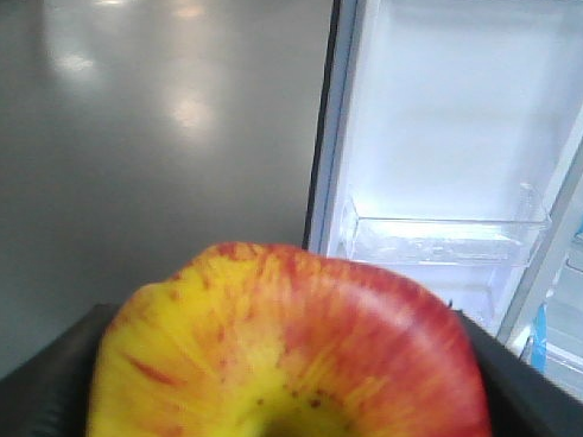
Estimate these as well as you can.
<question>Please compare point column 545, row 33 and point column 267, row 336 and say which is nearer to the camera.
[A] point column 267, row 336 [B] point column 545, row 33</question>
<answer>A</answer>
<question>How far do you reckon point column 175, row 253 is from point column 184, row 203?
[A] 0.26m [B] 0.17m</question>
<answer>A</answer>
<question>Give an estimate of the distance between point column 86, row 214 and point column 555, row 191.
[A] 0.81m [B] 1.53m</question>
<answer>B</answer>
